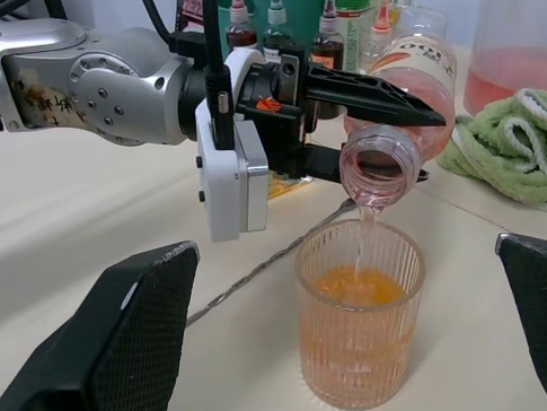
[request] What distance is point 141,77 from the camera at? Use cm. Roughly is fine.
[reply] About 24cm.
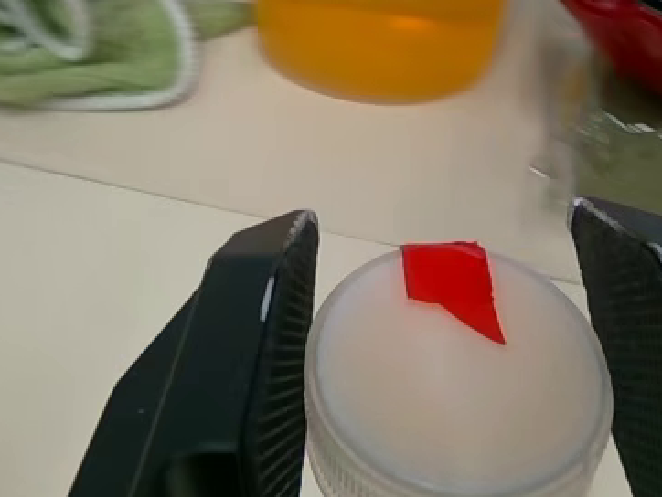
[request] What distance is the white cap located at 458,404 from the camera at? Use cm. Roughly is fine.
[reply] About 8cm.
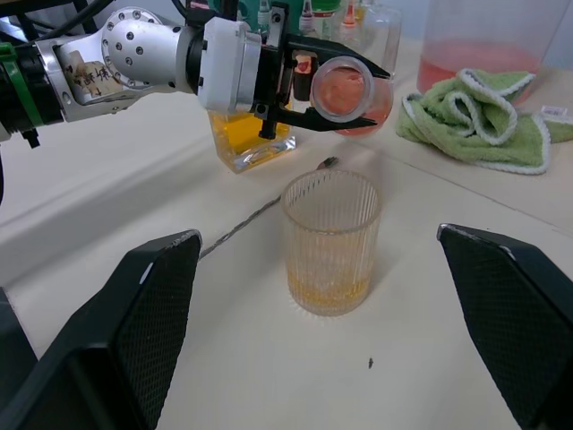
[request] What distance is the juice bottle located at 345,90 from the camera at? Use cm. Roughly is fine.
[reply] About 24cm.
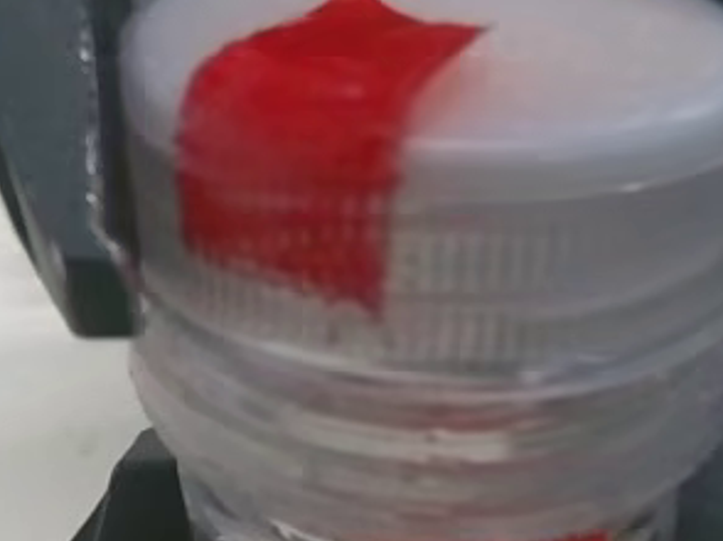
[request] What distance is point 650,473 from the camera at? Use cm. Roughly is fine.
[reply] About 6cm.
